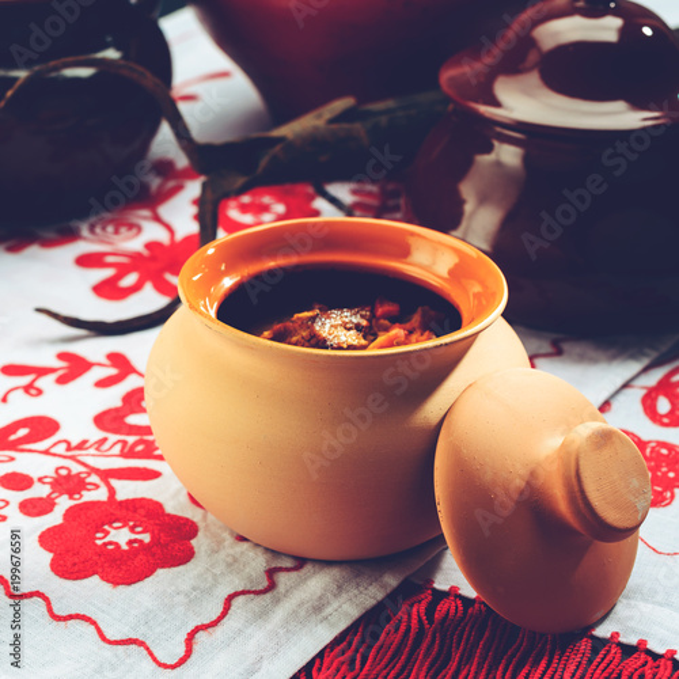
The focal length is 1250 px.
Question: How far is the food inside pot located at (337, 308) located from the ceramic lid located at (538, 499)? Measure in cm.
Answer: 13.0

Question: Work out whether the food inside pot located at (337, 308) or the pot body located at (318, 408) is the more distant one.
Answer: food inside pot

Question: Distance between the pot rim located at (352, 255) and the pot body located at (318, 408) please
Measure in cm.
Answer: 9.0

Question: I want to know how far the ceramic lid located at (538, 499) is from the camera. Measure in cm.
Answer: 39.7

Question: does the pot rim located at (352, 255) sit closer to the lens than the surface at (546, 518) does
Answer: no

